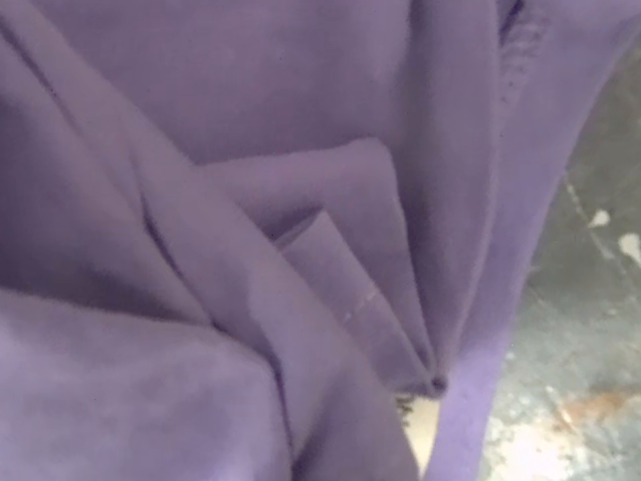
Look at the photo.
Question: What's the distance to pixel (639, 152) from the camera position? A rough figure will do. Use a full sentence.
Answer: In this image, the depth of pixel (639, 152) is roughly 12 cm.

Question: the depth at pixel (551, 267)? A rough figure will do. Use a full sentence.
Answer: The distance from the camera to pixel (551, 267) is 13 cm.

Question: how far away is pixel (573, 161) from the camera in this shot
A rough figure will do. Use a full sentence.
Answer: The camera sees pixel (573, 161) at a depth of 12 cm.

Question: Looking at this photo, what's the depth of pixel (206, 61)? A rough figure will do. Use a full sentence.
Answer: Pixel (206, 61) sits 11 cm from the camera.

Question: Tell me the distance from the viewpoint to pixel (136, 52). A rough figure will do. Use a full sentence.
Answer: The range from the camera to pixel (136, 52) is 11 cm.

